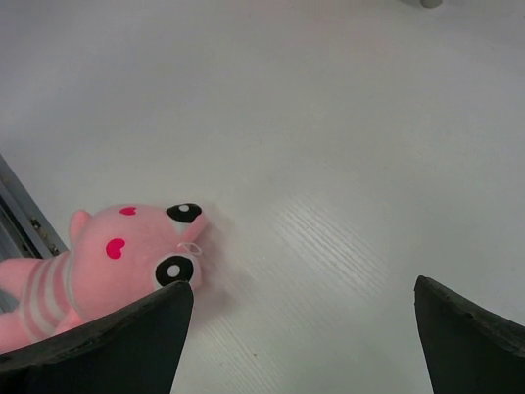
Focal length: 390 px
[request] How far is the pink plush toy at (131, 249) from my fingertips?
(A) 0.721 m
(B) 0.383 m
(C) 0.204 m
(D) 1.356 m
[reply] C
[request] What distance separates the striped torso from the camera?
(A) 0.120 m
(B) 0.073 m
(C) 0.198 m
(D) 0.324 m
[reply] D
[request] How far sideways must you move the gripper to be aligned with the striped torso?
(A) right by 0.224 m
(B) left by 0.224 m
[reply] B
